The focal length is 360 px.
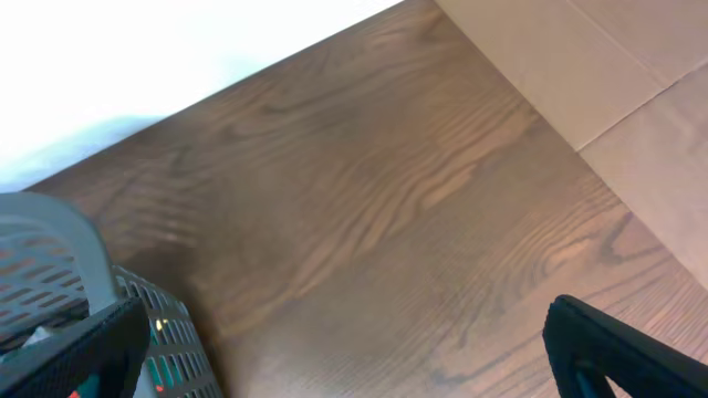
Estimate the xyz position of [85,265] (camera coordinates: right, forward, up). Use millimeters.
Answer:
(-171, 229, -44)

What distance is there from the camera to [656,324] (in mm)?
506

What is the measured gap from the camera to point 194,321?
483mm

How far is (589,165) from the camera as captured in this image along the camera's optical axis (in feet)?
1.926

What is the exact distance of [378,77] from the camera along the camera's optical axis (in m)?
0.623

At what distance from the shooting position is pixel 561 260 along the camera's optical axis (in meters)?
0.531

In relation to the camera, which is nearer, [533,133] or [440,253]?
[440,253]

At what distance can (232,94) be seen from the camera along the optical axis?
1.969 feet

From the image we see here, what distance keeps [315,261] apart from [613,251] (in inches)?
17.65

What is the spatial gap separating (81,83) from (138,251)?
23.2 centimetres

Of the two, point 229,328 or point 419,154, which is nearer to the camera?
point 229,328

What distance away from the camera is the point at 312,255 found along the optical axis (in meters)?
0.518

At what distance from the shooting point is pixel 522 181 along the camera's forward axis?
56.9cm

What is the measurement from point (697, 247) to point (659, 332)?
0.462 feet

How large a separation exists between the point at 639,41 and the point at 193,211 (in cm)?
64.6

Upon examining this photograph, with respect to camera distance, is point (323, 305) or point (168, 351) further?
point (323, 305)

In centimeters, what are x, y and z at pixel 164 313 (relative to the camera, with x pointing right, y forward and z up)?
(-20.3, 38.7, -12.6)

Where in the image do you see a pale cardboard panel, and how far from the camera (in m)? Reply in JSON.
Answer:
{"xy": [620, 90], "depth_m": 0.500}
